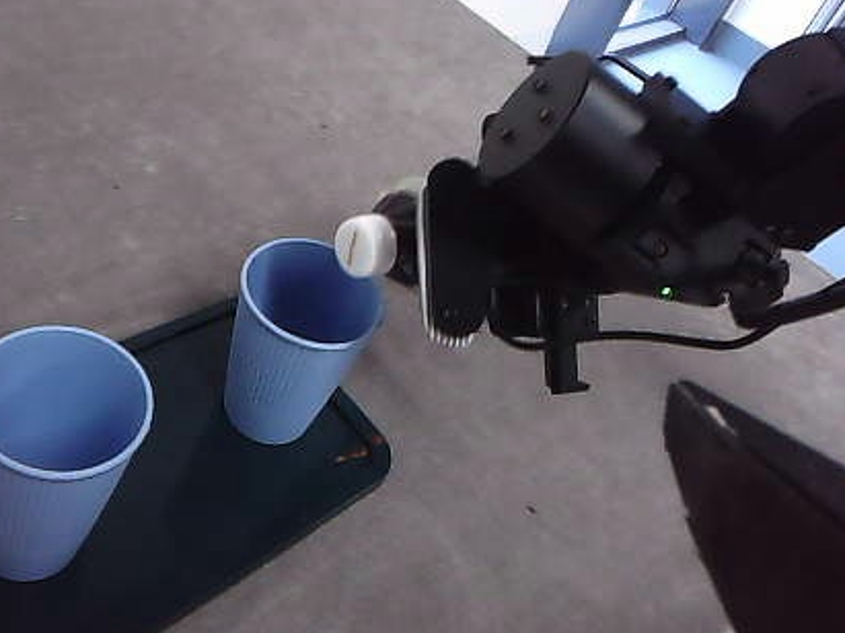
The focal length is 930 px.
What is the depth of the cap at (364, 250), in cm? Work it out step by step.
Actual size ≈ 3.0 cm
Edges: (364, 214), (364, 276)
Apparent size = 276 - 214 = 62 px
Distance from the camera = focal length × actual size / apparent size = 930 × 3.0 / 62 = 45.0 cm
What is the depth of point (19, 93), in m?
0.77
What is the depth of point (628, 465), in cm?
65.8
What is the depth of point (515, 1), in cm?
167.4
